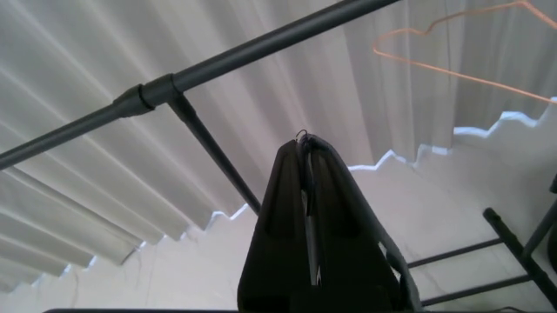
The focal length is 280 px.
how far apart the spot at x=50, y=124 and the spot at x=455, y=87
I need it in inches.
61.1
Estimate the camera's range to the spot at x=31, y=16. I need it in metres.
0.755
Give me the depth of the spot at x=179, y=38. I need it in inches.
35.4
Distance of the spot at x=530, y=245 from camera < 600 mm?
no
